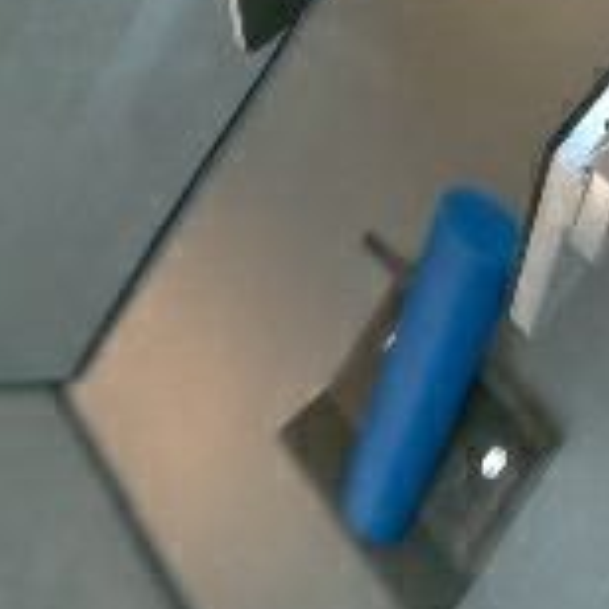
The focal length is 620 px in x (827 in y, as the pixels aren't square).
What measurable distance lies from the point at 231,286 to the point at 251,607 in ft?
0.51

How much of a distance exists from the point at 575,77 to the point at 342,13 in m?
0.16

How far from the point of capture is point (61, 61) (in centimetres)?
41.4

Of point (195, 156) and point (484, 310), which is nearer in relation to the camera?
point (484, 310)

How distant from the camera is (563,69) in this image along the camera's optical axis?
35.1 centimetres

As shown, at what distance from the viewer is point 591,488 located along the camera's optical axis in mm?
325

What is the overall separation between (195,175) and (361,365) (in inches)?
6.59

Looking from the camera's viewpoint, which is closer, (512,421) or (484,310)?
(484,310)

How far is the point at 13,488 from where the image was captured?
44.0 cm

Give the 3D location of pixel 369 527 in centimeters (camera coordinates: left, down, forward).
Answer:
(-3.5, 8.8, 32.9)

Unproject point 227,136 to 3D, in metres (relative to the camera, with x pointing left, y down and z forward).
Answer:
(0.055, -0.091, 0.445)

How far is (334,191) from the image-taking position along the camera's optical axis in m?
0.41

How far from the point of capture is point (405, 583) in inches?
13.00

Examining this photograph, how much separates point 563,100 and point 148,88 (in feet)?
0.89

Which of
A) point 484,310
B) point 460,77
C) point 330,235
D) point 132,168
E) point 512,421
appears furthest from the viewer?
point 132,168

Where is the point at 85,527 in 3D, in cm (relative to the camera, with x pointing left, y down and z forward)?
(14.6, 11.2, 43.3)

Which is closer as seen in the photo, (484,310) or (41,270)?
(484,310)

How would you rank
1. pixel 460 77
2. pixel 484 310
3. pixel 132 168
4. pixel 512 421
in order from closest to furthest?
pixel 484 310 → pixel 512 421 → pixel 460 77 → pixel 132 168

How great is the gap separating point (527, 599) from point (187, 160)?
0.30 metres

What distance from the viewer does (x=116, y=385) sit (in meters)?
0.46

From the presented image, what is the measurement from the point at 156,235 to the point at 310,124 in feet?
0.43

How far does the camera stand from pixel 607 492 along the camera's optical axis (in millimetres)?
321

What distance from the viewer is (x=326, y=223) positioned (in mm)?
406
